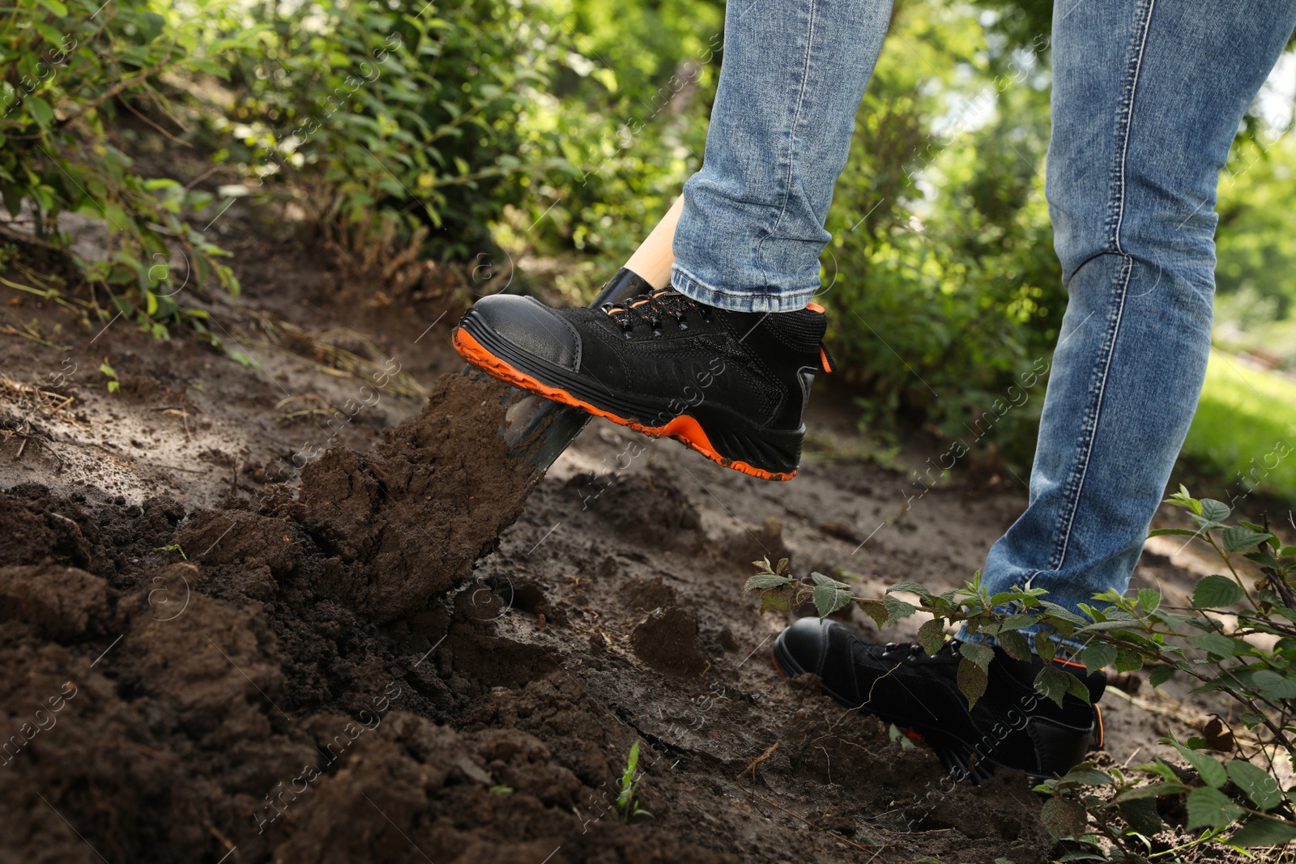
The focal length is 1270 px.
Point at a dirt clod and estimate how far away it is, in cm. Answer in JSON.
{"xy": [669, 641], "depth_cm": 114.0}
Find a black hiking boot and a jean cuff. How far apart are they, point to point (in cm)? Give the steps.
Black hiking boot: pixel (664, 368), depth ≈ 104.2 cm
Jean cuff: pixel (739, 297), depth ≈ 103.9 cm
Gap across the image ≈ 8.5 cm
Depth gap = 104.2 − 103.9 = 0.3 cm
Total distance = √(gap across the image² + depth gap²) = √(8.5² + 0.3²) = 8.5 cm
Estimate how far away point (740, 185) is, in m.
0.995
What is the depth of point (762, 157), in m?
0.992
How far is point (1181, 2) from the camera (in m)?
0.992
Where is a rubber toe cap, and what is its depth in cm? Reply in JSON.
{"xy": [529, 328], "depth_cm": 98.3}
